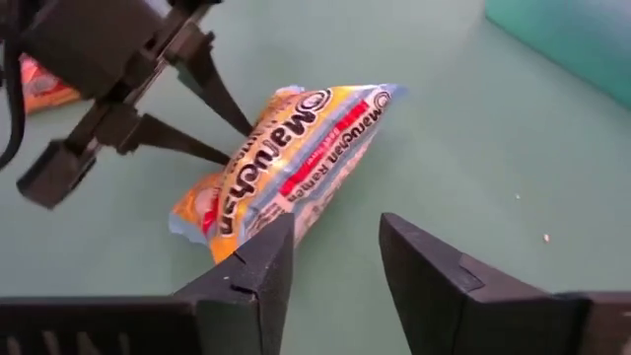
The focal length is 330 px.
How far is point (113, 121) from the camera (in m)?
0.18
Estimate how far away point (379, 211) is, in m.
0.20
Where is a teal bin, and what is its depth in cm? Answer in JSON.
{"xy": [577, 30], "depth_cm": 18.2}
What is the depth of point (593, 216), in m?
0.17
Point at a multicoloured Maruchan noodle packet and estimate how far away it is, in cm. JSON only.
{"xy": [299, 156], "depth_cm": 16.2}
